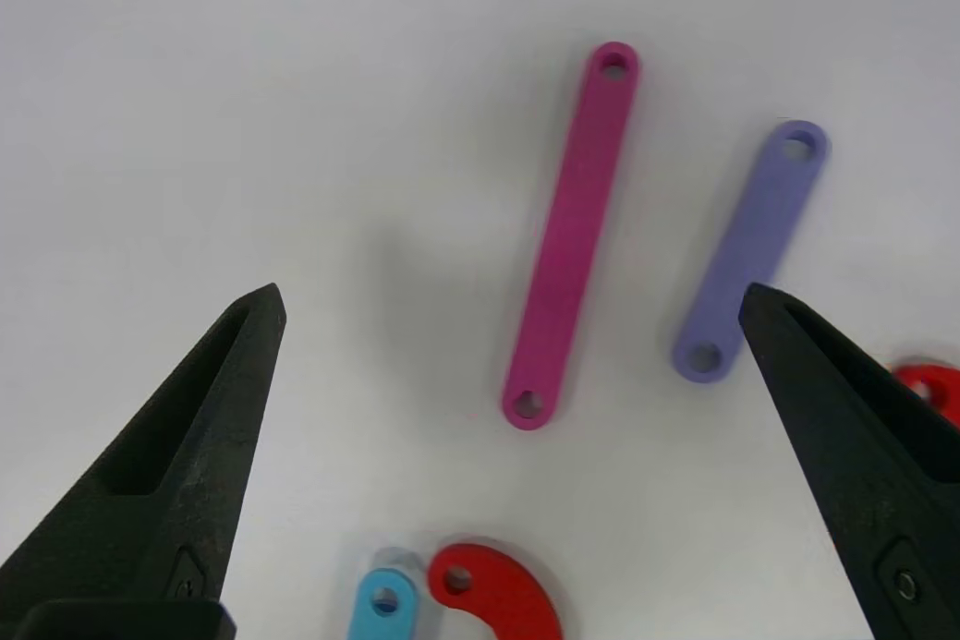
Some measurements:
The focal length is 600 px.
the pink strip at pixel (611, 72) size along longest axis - 12.8 centimeters
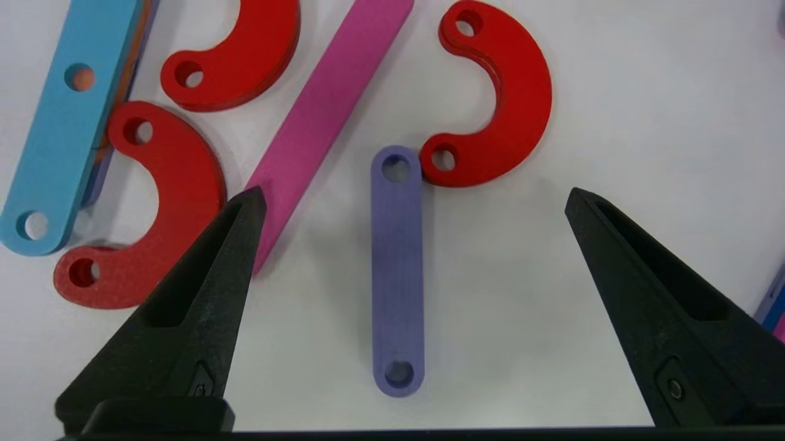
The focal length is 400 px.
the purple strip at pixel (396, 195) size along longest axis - 8.6 centimeters
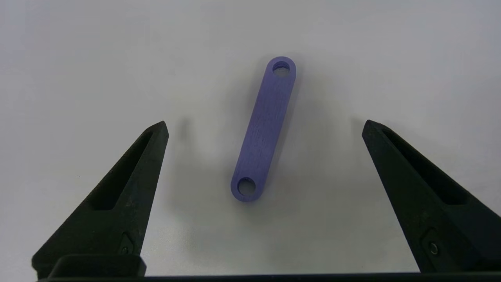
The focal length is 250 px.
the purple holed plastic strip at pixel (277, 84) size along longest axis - 8.7 centimeters
